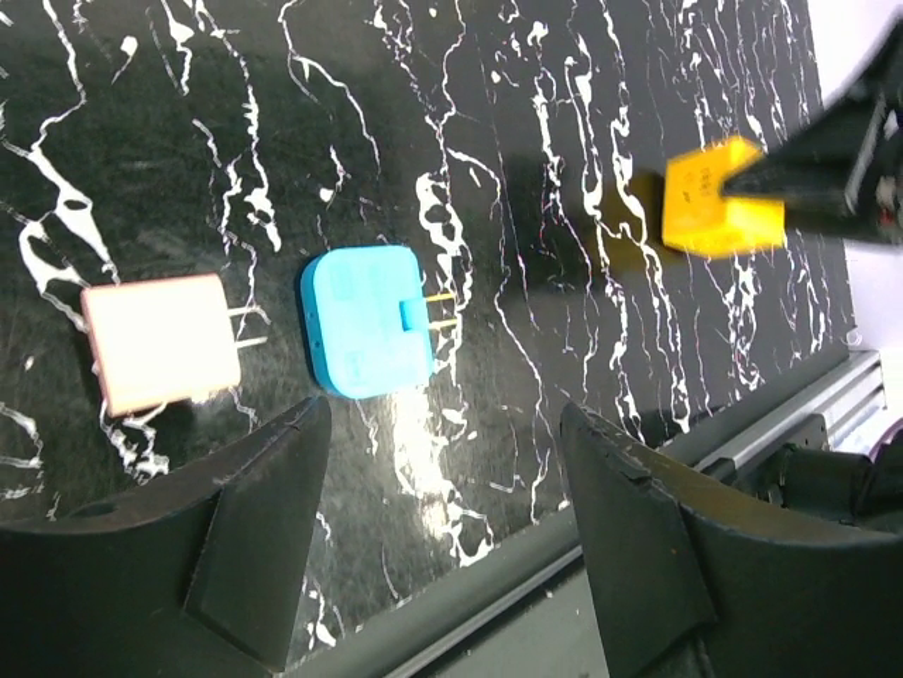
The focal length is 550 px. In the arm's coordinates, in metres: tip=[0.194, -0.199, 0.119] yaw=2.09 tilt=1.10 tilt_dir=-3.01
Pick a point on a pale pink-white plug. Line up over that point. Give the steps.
Pale pink-white plug: at (160, 343)
Spot straight below the gripper: (296, 408)
Gap right in the image ~ -0.058 m
Gap up in the image ~ 0.021 m
Image right, in the arm's axes = (cos(yaw), sin(yaw)) = (cos(2.09), sin(2.09)) = (-0.496, 0.868)
Image up, in the arm's axes = (-sin(yaw), cos(yaw)) = (-0.868, -0.496)
Move = gap right * image right + gap up * image up = -0.058 * (-0.496, 0.868) + 0.021 * (-0.868, -0.496) = (0.011, -0.061) m
New position = tip + move = (0.194, -0.199) + (0.011, -0.061) = (0.205, -0.260) m
Distance to move = sqrt(0.011**2 + (-0.061)**2) = 0.062 m
Already lined up (within 0.02 m)? 0.062 >= 0.02, so no
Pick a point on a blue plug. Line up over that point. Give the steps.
Blue plug: at (364, 319)
Spot straight below the gripper: (296, 408)
Gap right in the image ~ 0.022 m
Gap up in the image ~ 0.038 m
Image right, in the arm's axes = (cos(yaw), sin(yaw)) = (cos(2.09), sin(2.09)) = (-0.496, 0.868)
Image up, in the arm's axes = (-sin(yaw), cos(yaw)) = (-0.868, -0.496)
Move = gap right * image right + gap up * image up = 0.022 * (-0.496, 0.868) + 0.038 * (-0.868, -0.496) = (-0.044, 0.000) m
New position = tip + move = (0.194, -0.199) + (-0.044, 0.000) = (0.150, -0.199) m
Distance to move = sqrt((-0.044)**2 + 0.000**2) = 0.044 m
Already lined up (within 0.02 m)? 0.044 >= 0.02, so no
